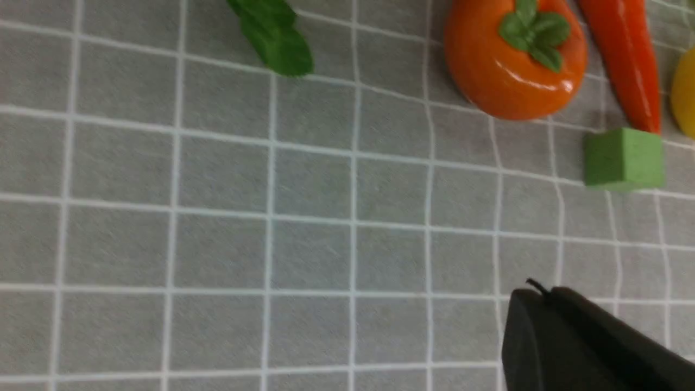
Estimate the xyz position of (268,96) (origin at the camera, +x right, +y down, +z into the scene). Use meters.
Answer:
(-0.048, -0.062, 0.288)

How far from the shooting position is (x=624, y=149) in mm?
333

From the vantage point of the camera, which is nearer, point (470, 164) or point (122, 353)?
point (122, 353)

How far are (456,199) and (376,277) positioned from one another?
0.08m

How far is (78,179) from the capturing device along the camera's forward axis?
245 millimetres

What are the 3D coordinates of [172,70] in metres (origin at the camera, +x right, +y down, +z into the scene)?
(-0.097, -0.071, 0.269)

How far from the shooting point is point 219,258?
26.5 centimetres

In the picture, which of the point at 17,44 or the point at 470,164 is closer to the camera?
the point at 17,44

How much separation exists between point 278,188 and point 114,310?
0.343 ft

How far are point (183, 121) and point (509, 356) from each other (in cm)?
21.5

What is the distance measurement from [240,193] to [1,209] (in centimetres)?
11.1

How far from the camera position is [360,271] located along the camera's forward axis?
29.4 centimetres

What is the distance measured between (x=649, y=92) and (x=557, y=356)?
33.5cm

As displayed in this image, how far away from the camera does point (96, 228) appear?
9.65 inches

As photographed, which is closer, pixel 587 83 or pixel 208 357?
pixel 208 357

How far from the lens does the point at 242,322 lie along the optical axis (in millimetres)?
264

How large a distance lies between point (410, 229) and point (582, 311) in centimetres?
20.8

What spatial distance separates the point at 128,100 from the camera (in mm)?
259

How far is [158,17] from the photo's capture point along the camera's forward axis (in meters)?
0.27

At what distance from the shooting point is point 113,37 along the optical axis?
10.23 inches

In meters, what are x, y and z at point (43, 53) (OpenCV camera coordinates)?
(-0.154, -0.074, 0.247)
